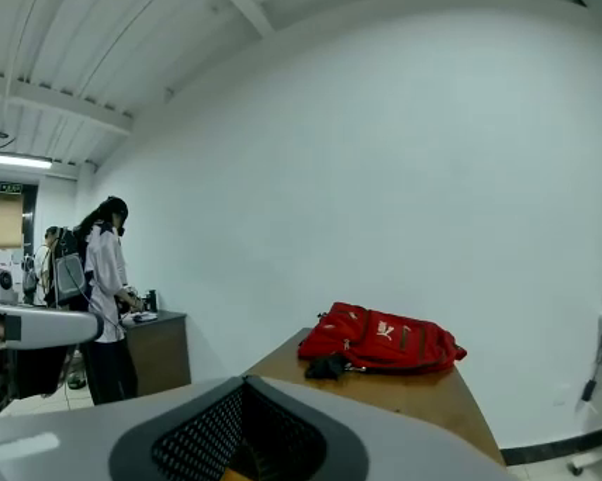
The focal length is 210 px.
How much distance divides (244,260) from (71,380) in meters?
2.140

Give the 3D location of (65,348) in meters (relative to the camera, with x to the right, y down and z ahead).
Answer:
(-0.191, 0.083, 0.092)

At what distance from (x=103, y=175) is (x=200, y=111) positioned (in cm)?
203.2

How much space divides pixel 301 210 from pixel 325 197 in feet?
0.423

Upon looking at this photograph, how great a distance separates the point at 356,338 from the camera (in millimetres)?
623

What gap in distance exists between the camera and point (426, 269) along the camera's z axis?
0.844 metres

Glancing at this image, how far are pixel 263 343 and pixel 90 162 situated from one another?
375.6cm

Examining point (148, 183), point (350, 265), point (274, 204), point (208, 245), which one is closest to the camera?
point (350, 265)

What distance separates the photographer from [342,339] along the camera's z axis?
614 millimetres

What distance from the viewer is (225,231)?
122.4 centimetres

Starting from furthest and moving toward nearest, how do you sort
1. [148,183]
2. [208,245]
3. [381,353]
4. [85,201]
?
[85,201]
[148,183]
[208,245]
[381,353]

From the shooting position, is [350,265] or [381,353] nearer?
[381,353]

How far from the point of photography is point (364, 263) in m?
0.935

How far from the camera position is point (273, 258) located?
3.586ft

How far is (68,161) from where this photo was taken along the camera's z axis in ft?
6.593

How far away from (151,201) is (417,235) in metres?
1.908

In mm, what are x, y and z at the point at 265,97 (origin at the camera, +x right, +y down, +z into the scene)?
(-179, -881, 1211)

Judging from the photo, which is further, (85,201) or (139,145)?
(85,201)

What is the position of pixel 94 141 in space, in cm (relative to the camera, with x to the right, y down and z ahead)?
(-257.1, -147.9, 192.4)

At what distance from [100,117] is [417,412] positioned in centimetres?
308.4

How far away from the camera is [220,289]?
120.7 centimetres

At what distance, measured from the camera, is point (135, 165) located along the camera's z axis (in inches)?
68.48

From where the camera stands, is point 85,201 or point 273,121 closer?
point 273,121
